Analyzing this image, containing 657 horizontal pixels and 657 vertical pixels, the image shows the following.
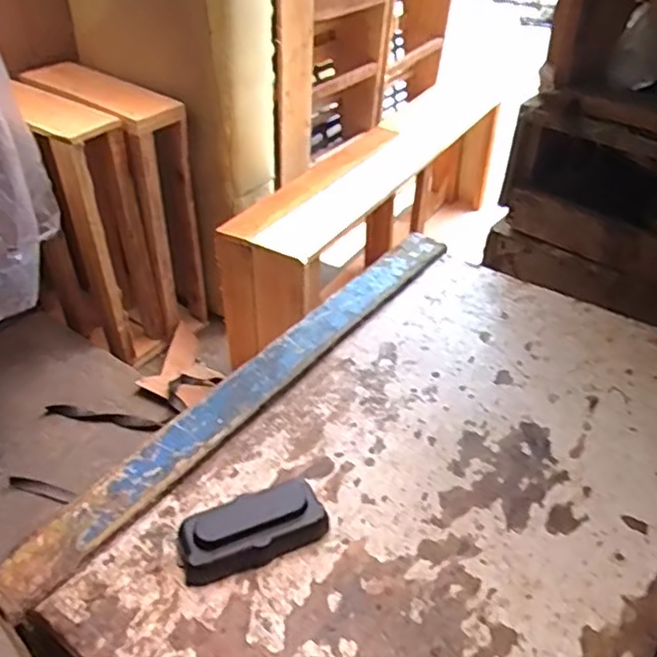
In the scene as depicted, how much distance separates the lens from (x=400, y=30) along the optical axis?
228.2 centimetres

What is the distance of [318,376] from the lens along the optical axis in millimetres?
604

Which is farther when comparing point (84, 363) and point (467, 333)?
point (84, 363)

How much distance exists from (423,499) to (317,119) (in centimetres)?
188.7

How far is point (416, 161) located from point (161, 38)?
71.0 centimetres

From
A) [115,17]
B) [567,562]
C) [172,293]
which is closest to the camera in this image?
[567,562]

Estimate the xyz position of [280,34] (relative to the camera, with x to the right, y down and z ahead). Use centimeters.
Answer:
(-11.8, -71.6, 150.6)

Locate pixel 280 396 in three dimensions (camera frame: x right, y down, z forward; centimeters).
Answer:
(-4.4, 6.4, 57.8)

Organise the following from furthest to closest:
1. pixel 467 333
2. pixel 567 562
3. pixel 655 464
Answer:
pixel 467 333, pixel 655 464, pixel 567 562

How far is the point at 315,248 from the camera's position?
1.38 m

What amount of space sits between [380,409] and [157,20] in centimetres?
121.1

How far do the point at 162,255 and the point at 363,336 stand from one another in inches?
45.11

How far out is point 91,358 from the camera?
1.59m

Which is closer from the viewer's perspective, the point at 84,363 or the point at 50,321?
the point at 84,363

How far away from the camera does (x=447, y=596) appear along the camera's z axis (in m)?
0.43

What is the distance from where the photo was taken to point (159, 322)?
1.75m

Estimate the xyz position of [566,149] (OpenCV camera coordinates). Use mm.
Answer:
(293, -220, 760)

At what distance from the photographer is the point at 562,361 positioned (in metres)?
0.62

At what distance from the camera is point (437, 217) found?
7.600 feet

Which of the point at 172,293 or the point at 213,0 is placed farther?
the point at 172,293

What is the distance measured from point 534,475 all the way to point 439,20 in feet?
7.11

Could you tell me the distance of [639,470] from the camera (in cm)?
51.7

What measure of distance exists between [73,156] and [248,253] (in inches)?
17.18
